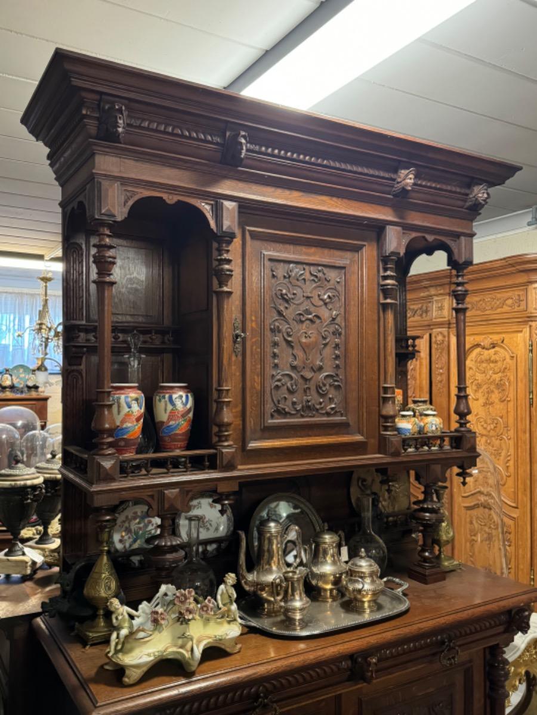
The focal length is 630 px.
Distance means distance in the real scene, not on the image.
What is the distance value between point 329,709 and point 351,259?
135 centimetres

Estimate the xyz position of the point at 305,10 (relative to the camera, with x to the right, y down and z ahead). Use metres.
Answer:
(0.10, -0.95, 1.72)

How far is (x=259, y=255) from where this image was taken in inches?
74.9

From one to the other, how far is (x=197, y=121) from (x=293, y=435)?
0.96 m

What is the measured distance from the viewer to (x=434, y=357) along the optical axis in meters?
4.32

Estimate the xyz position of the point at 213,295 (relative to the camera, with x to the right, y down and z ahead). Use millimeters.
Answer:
(-159, -178, 1806)

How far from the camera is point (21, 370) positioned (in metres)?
5.48

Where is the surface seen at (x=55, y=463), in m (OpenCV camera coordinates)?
(-0.76, 0.38, 2.25)

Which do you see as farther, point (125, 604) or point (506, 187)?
point (506, 187)

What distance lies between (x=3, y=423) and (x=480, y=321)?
297 cm

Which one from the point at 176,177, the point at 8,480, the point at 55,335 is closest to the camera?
the point at 176,177

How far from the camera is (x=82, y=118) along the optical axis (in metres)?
1.58

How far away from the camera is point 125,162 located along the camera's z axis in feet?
5.39

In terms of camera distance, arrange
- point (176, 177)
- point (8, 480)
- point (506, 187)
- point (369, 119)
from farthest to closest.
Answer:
point (506, 187)
point (369, 119)
point (8, 480)
point (176, 177)

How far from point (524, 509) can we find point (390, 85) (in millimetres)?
2645

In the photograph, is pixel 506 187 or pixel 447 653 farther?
pixel 506 187

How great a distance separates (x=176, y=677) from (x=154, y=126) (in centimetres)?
140

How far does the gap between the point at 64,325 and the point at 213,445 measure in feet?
2.02

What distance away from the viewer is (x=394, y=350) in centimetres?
215

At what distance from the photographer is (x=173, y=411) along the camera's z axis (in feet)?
5.83

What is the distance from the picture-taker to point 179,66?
2.08m

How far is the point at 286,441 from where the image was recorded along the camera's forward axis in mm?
1920

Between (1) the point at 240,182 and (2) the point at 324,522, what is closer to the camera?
(1) the point at 240,182
